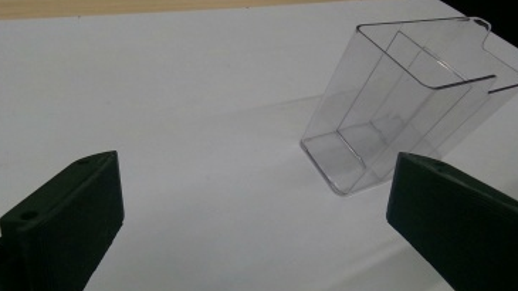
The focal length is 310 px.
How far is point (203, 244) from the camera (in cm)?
18.9
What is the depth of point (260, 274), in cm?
18.4
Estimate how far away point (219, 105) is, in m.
0.270
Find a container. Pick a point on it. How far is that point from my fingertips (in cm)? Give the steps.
Where the fingertips would meet: pixel (263, 168), depth ≈ 11.2 cm
Container: pixel (403, 105), depth ≈ 16.7 cm
Forward = object depth - fingertip depth = 16.7 - 11.2 = 5.5 cm
Right of the fingertips ≈ 8.2 cm
Down from the fingertips ≈ -3.3 cm
Total distance = √(forward² + right² + down²) = √(5.5² + 8.2² + (-3.3)²) = 10.4 cm
